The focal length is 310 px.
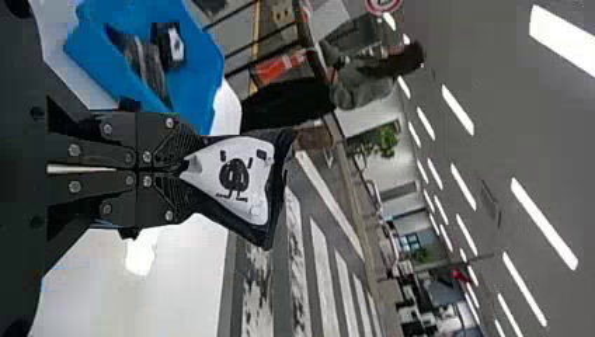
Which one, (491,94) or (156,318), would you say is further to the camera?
(491,94)

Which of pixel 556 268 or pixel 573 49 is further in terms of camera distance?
pixel 556 268

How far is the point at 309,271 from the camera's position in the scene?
3.227 metres

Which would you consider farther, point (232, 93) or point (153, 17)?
point (232, 93)

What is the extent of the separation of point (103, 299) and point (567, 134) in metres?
3.628

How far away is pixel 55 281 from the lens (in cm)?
28.8

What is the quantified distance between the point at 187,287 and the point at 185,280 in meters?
0.010

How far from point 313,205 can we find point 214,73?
3738 millimetres

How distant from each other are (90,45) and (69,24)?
0.083 meters

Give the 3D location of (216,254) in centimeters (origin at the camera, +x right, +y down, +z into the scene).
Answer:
(-15.3, 15.7, 54.7)

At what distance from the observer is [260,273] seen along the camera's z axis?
7.291 feet

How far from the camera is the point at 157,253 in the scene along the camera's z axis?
42.0 centimetres

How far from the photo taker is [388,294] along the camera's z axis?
6.343 m

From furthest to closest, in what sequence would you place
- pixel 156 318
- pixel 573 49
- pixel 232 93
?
pixel 573 49 > pixel 232 93 > pixel 156 318

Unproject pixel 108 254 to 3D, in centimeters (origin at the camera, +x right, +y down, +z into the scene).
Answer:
(-22.3, 10.1, 35.0)

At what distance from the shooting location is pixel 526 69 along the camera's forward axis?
2996mm

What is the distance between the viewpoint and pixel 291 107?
202.6 cm

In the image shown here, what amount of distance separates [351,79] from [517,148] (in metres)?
2.904

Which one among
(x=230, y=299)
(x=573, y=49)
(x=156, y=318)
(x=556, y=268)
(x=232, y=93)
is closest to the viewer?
(x=156, y=318)

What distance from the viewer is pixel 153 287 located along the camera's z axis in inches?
15.47

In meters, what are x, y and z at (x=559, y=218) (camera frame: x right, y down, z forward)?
(2.832, 0.561, 3.321)

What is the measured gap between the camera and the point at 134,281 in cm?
36.7

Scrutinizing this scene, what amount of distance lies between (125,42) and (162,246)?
1.007 feet
